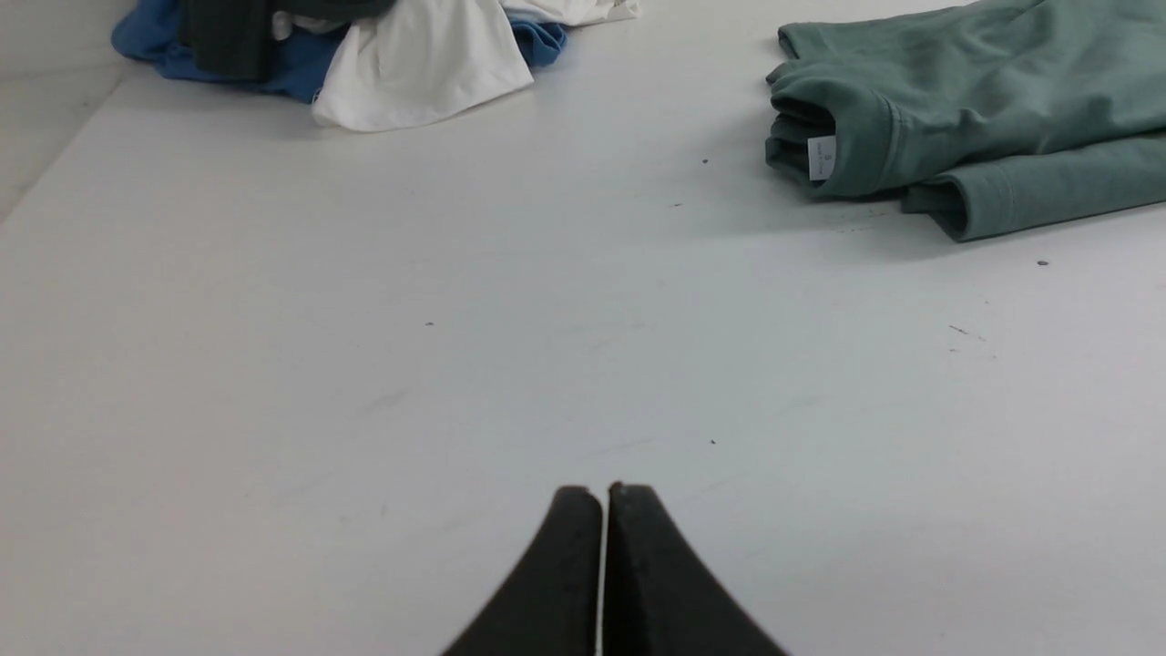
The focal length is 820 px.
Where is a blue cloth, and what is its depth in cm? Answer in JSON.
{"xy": [540, 37], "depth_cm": 55.6}
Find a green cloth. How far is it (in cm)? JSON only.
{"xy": [989, 101], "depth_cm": 40.1}
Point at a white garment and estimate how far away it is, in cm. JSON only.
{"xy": [426, 60], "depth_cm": 53.3}
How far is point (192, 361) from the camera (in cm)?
36.6
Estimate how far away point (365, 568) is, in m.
0.27
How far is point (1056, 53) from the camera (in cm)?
42.6
